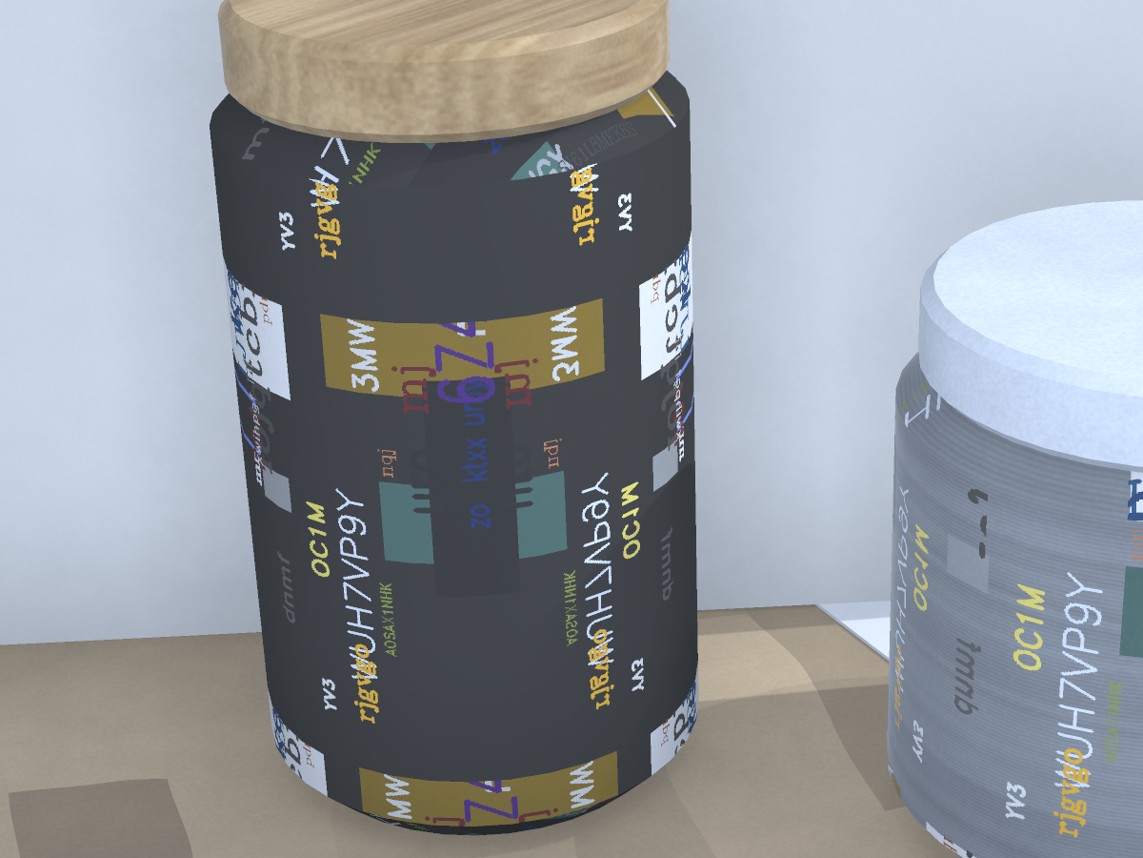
From the camera, how far is the spot at pixel 550,396?
373 millimeters
Work out how far the jar seen at 465,397 is from the camera's viewpoint.
370 millimeters
Looking at this photo, what's the depth of the spot at pixel 986,548?
363 millimeters
Say the depth of the spot at pixel 619,514.
389 millimeters
